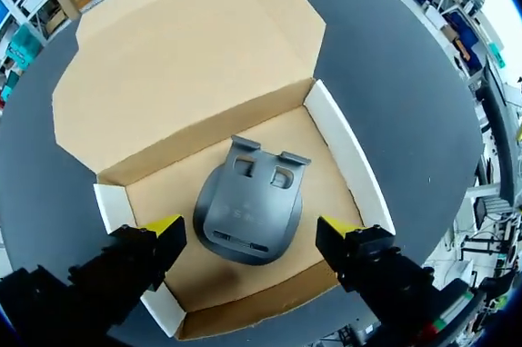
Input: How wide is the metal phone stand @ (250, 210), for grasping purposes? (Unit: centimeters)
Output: In reality, the metal phone stand @ (250, 210) is 8.3cm wide.
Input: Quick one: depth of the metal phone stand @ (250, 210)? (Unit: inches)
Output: The z-distance from the camera to the metal phone stand @ (250, 210) is 5.0in.
